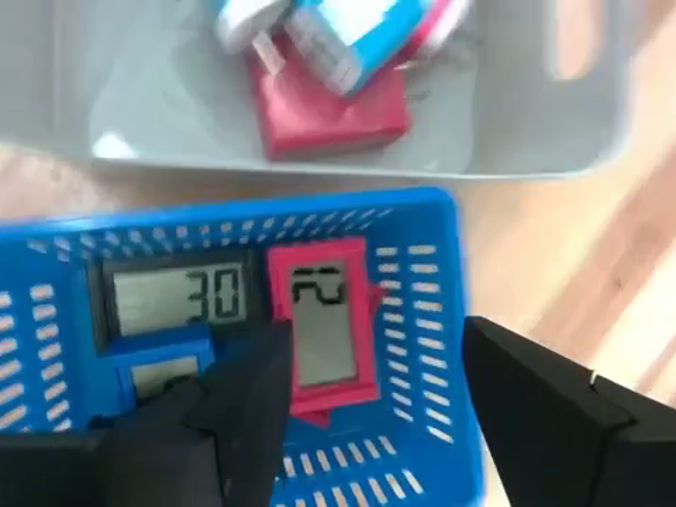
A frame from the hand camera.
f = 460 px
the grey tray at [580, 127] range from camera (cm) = 15.1
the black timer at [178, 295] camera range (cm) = 16.6
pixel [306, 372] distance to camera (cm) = 16.6
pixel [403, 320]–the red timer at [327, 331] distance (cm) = 3.4
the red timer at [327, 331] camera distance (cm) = 16.6
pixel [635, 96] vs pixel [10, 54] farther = pixel [635, 96]
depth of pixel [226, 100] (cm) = 18.5
